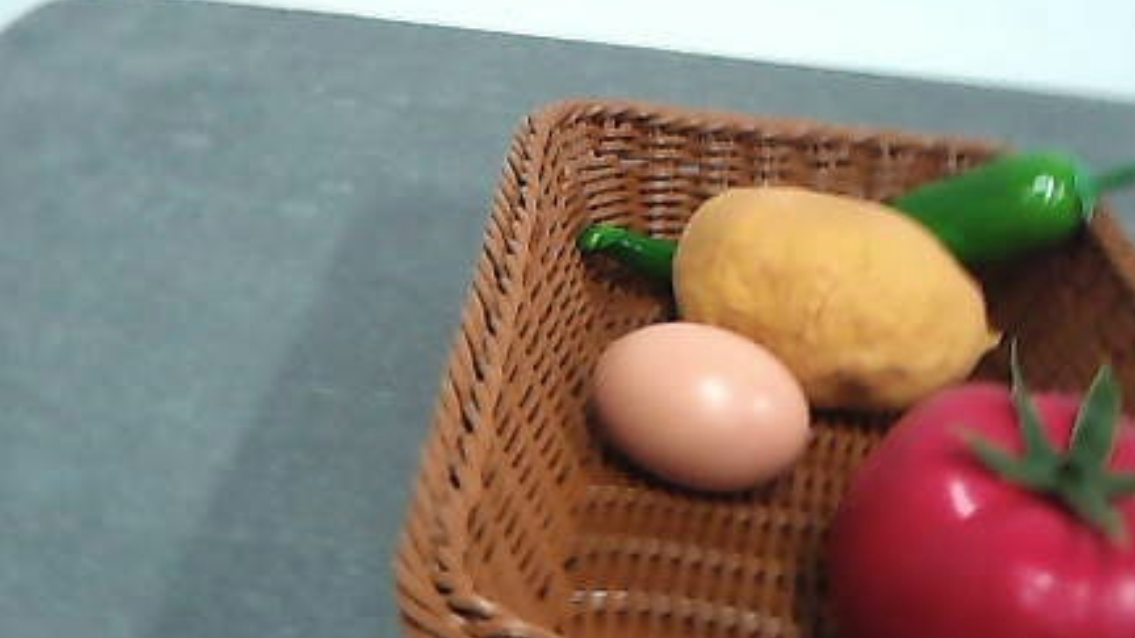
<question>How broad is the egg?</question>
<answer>5.8 centimeters.</answer>
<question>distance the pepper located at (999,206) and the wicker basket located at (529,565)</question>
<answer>20.8 centimeters.</answer>
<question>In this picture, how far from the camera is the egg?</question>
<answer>30.5 centimeters.</answer>
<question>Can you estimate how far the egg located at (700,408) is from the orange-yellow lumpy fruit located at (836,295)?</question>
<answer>5.9 centimeters.</answer>
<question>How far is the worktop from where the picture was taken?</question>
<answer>29.3 centimeters.</answer>
